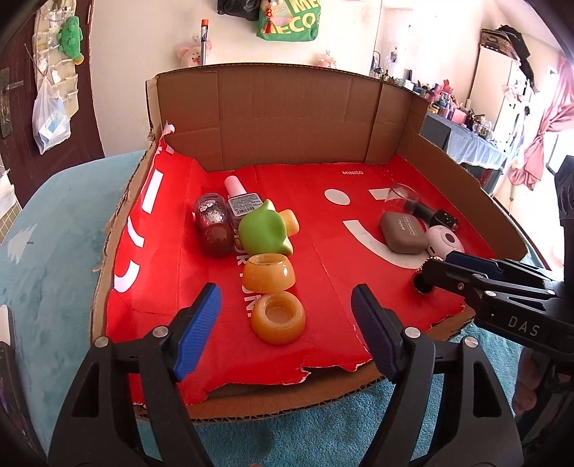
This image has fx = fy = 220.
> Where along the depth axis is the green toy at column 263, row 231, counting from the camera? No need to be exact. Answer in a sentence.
The green toy at column 263, row 231 is at a depth of 6 in.
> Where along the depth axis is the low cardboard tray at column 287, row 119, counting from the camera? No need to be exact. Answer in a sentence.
The low cardboard tray at column 287, row 119 is at a depth of 10 in.
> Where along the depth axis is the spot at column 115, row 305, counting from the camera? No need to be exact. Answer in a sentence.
The spot at column 115, row 305 is at a depth of 3 in.
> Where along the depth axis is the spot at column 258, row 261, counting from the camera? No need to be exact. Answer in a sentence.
The spot at column 258, row 261 is at a depth of 6 in.
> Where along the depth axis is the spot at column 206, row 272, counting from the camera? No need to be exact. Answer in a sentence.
The spot at column 206, row 272 is at a depth of 6 in.
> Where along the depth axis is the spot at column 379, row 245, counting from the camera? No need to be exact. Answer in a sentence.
The spot at column 379, row 245 is at a depth of 8 in.
